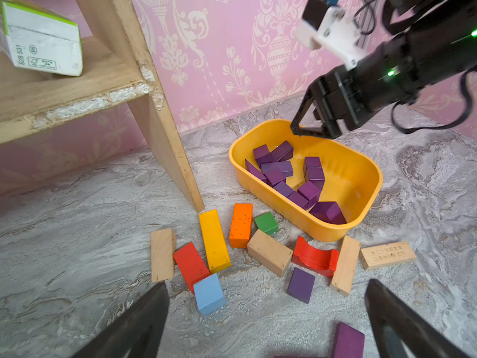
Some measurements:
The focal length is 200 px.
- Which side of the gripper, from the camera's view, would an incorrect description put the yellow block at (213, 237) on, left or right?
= right
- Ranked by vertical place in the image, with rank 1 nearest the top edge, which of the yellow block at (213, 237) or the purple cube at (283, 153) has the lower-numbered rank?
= the purple cube
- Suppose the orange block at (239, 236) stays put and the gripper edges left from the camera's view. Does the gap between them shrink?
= yes
